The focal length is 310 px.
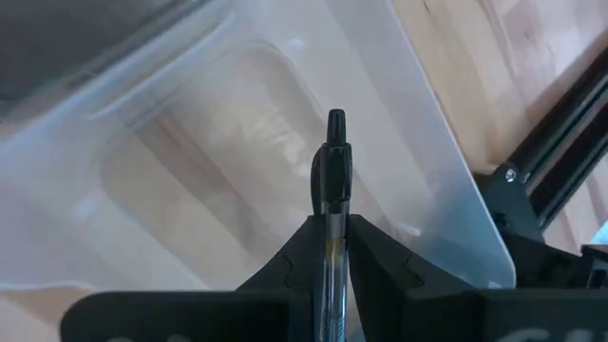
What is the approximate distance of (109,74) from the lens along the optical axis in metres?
0.14

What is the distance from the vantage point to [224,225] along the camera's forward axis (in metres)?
0.17

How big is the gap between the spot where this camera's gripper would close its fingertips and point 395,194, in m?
0.13

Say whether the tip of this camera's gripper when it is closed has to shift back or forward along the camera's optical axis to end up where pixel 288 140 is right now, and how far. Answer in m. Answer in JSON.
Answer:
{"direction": "forward", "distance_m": 0.075}

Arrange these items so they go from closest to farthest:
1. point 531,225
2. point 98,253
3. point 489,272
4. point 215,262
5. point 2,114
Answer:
point 2,114
point 98,253
point 215,262
point 489,272
point 531,225

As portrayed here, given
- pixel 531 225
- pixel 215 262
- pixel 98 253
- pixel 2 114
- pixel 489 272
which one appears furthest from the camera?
pixel 531 225

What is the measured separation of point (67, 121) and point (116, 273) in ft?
0.25

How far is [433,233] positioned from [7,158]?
0.26 meters

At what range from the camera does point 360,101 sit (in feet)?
0.66

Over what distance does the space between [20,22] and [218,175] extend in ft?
0.34

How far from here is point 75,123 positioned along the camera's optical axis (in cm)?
14.0

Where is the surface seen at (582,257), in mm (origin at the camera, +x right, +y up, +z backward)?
(158, -49, -174)

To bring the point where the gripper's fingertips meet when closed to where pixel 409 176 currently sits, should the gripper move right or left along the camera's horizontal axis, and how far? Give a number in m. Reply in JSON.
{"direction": "right", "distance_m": 0.067}

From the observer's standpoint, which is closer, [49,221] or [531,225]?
[49,221]

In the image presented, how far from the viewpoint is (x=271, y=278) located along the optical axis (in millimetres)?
63

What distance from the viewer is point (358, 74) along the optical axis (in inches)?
7.73

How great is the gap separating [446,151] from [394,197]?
0.06 m

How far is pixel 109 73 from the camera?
14.2 centimetres

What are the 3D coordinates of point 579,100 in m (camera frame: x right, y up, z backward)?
(0.254, 0.066, -0.282)

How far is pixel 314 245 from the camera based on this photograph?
7.9cm

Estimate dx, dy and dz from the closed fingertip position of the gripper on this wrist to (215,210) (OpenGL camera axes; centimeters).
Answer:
(-6.1, -0.3, -6.3)

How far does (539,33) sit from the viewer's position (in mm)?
262

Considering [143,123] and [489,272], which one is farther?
[489,272]

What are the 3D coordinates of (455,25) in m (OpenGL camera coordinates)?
(0.110, 0.107, -0.223)

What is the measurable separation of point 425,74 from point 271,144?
4.87 inches

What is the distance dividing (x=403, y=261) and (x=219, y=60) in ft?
0.45

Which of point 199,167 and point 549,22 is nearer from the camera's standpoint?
point 199,167
